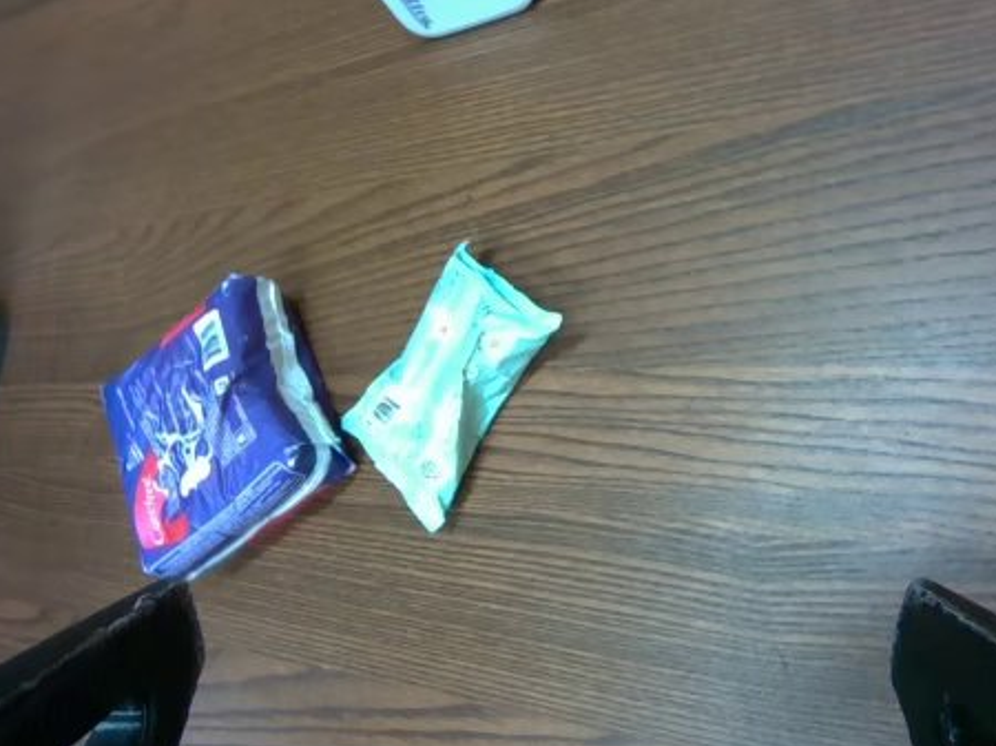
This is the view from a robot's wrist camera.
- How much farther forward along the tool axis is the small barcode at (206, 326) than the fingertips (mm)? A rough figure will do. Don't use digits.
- two hundred ninety-four millimetres
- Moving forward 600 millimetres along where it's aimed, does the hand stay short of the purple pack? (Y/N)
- N
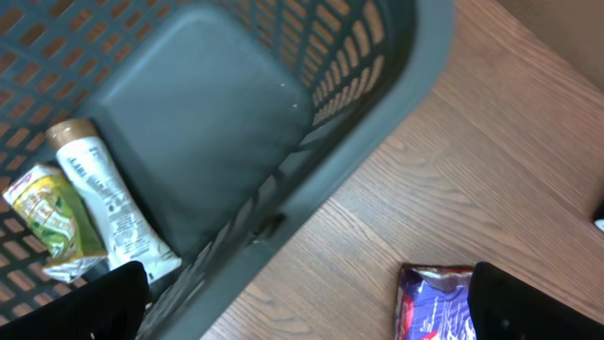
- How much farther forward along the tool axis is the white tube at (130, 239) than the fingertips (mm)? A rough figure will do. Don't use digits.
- two hundred five millimetres
